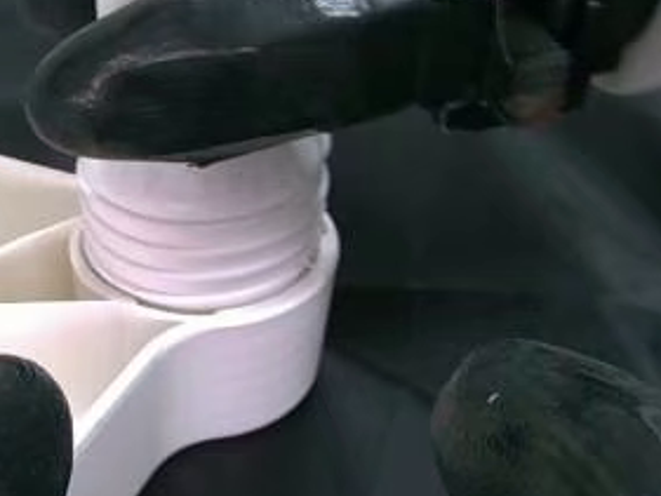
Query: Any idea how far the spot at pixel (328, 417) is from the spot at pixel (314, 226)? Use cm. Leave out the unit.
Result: 4.3
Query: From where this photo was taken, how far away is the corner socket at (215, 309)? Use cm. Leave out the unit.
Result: 16.9
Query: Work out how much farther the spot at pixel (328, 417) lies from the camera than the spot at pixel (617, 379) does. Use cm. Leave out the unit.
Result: 11.3
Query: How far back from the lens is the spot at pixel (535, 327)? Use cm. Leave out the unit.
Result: 22.0
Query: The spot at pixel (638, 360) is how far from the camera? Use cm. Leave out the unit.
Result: 21.2
